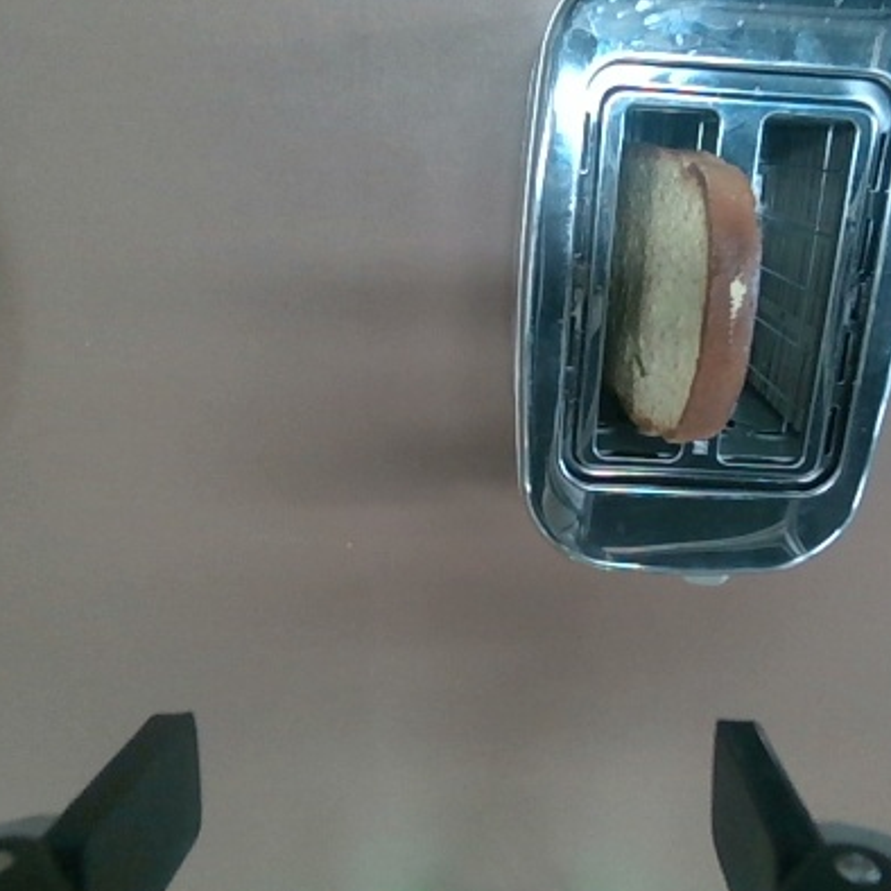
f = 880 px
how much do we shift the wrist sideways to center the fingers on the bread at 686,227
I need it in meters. Close to 0.069 meters to the right.
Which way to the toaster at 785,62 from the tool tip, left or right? The answer is right.
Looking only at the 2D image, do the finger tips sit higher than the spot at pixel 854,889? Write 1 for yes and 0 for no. 1.
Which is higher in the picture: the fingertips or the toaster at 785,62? In the picture, the toaster at 785,62 appears higher than the fingertips.
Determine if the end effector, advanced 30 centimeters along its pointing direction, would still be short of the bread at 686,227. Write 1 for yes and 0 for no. 0
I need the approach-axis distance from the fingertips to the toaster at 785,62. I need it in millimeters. It's 172 millimeters.
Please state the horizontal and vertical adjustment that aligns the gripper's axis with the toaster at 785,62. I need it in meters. Move the gripper 0.108 meters to the right and 0.172 meters up.
